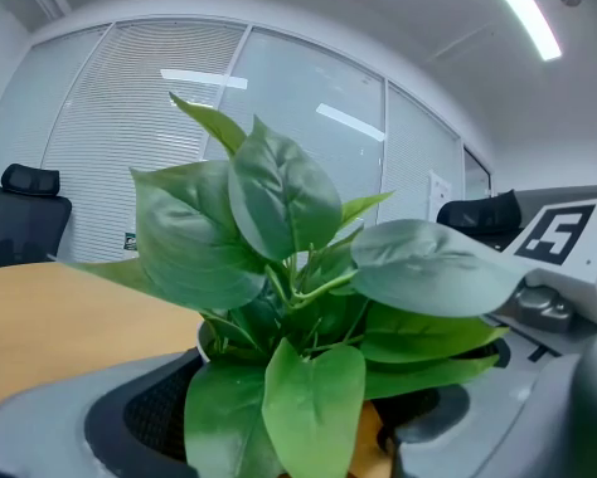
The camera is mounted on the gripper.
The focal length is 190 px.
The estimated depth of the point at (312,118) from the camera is 111.0 cm.
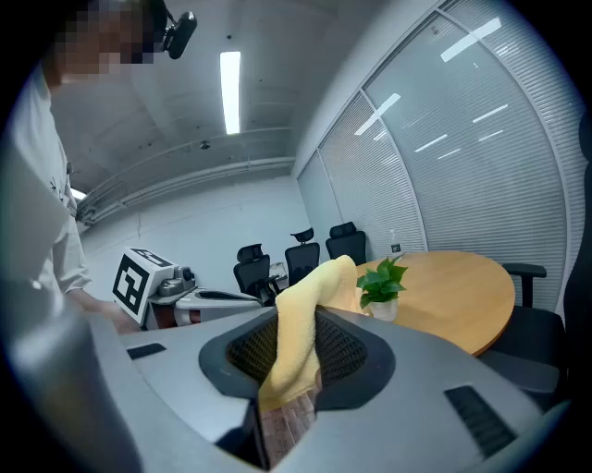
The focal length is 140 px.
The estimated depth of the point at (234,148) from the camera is 265.0 cm.
